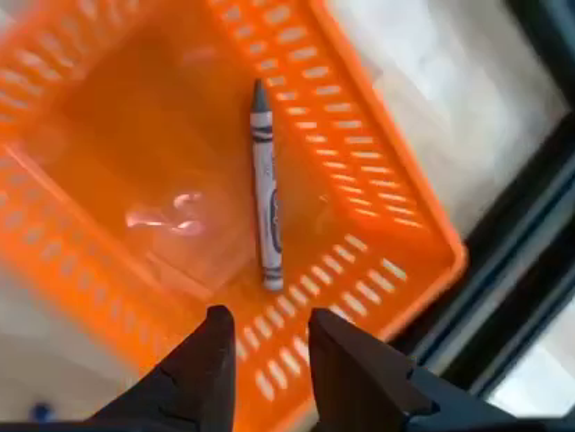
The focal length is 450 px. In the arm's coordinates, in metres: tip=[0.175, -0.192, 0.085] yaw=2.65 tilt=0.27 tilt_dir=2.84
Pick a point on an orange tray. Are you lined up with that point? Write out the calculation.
Orange tray: at (367, 181)
Spot straight below the gripper: (204, 228)
Gap right in the image ≈ 0.062 m
Gap up in the image ≈ 0.023 m
Image right, in the arm's axes = (cos(yaw), sin(yaw)) = (cos(2.65), sin(2.65)) = (-0.882, 0.472)
Image up, in the arm's axes = (-sin(yaw), cos(yaw)) = (-0.472, -0.882)
Move = gap right × image right + gap up × image up = 0.062 × (-0.882, 0.472) + 0.023 × (-0.472, -0.882) = (-0.066, 0.009) m
Goal = tip + move = (0.175, -0.192) + (-0.066, 0.009) = (0.109, -0.183) m
Length of the move = √((-0.066)² + 0.009²) = 0.067 m
Lined up (within 0.02 m)? 0.067 ≥ 0.02, so no
